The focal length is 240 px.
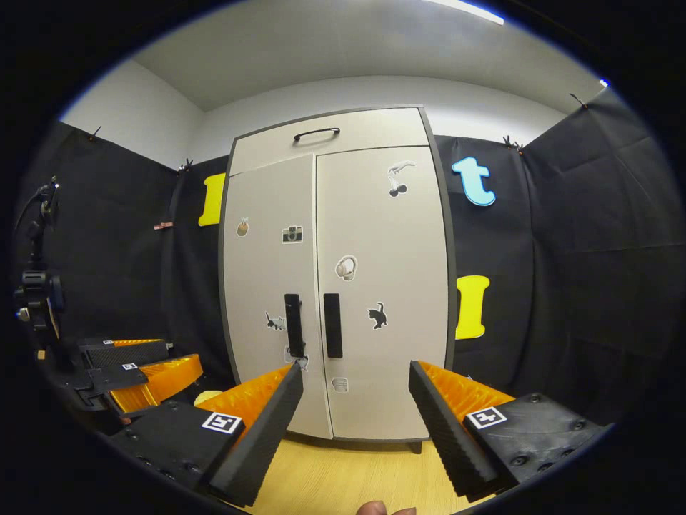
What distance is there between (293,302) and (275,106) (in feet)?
4.843

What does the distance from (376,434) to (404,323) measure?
36.4 cm

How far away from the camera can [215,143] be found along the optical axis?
1.181 meters

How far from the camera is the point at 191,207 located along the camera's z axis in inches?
38.48

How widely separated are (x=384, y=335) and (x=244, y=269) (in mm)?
359

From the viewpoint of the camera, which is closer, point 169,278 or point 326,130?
point 326,130

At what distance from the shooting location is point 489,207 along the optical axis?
35.76 inches

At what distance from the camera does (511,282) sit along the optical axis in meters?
0.875

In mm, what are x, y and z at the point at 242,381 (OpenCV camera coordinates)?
(-275, 376, 492)

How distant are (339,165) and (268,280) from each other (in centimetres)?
33.2

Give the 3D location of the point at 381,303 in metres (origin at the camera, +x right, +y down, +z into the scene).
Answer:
(0.076, 0.103, 0.438)

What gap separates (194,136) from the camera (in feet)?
4.031

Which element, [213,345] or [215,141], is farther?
[215,141]

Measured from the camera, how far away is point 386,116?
1.529 ft

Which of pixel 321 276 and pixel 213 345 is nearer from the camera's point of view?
pixel 321 276

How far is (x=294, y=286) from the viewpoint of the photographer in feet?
1.564

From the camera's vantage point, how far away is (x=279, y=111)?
1159 mm
